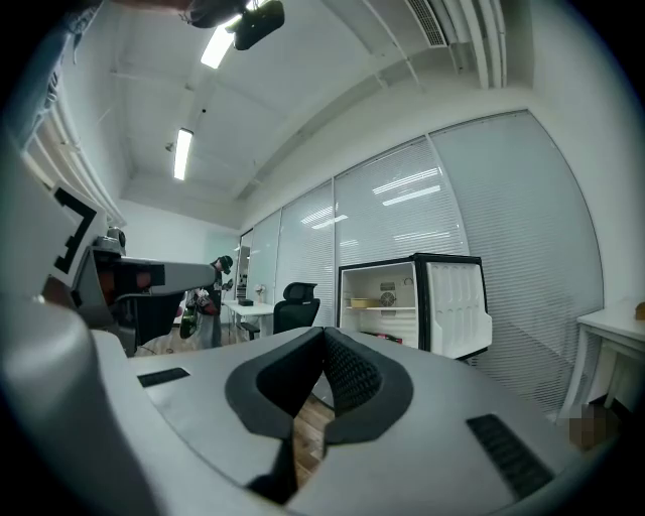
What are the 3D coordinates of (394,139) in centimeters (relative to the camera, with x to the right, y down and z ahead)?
(69.6, -112.2, 118.2)

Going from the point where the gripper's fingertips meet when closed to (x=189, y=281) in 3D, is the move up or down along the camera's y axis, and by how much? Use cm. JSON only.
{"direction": "up", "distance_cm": 2.5}

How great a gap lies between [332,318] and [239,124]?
314.3 cm

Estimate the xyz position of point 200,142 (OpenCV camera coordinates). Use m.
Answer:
(-2.273, -2.095, 1.968)

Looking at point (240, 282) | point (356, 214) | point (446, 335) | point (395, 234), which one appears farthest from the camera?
point (240, 282)

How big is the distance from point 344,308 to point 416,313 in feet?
1.205

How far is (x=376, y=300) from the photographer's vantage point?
823mm

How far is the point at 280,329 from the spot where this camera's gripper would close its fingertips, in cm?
121.4

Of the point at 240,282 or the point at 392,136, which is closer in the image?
the point at 392,136

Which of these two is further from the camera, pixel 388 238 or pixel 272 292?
pixel 272 292

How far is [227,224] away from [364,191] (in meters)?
3.742

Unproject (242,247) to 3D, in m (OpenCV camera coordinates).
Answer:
(-2.113, -0.210, 3.736)

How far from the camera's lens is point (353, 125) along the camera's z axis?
1.571 m

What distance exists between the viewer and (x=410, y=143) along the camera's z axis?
1.086m

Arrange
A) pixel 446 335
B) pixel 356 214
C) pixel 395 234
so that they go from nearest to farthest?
pixel 446 335
pixel 395 234
pixel 356 214

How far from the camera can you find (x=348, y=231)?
1457 mm

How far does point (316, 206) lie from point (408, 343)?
5.458ft

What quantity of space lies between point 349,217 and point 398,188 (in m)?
0.529

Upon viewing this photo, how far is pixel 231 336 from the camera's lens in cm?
232.2

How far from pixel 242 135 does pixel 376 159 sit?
2.329 m

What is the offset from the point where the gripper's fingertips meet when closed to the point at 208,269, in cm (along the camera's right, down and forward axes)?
(-12.9, -3.6, 5.0)

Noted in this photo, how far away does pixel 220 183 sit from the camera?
315.4 centimetres

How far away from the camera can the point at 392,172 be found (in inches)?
47.28

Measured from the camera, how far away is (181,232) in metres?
2.890

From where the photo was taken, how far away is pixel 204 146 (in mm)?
2078

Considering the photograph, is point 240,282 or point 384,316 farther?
point 240,282

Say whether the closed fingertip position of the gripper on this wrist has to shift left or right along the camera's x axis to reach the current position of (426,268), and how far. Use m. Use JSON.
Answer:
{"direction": "right", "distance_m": 0.418}
